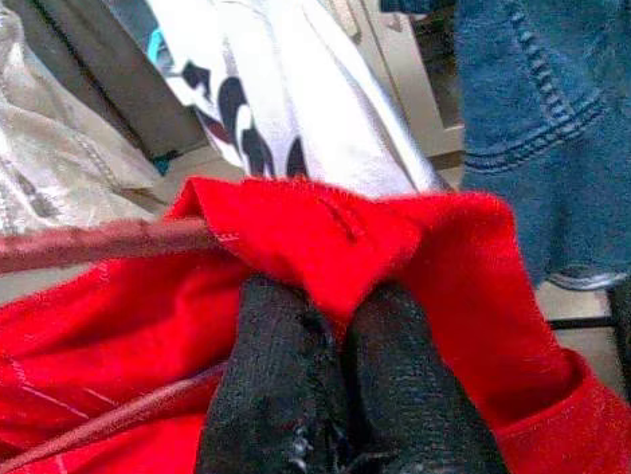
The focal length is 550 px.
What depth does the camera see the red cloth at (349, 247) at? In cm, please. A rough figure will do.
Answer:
7 centimetres
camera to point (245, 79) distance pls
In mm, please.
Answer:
417 millimetres
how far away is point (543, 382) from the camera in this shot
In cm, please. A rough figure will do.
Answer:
11 centimetres
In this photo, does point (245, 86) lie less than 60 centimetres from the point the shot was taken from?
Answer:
Yep
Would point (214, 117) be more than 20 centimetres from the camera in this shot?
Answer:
Yep
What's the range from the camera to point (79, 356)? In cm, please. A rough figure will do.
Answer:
14 centimetres
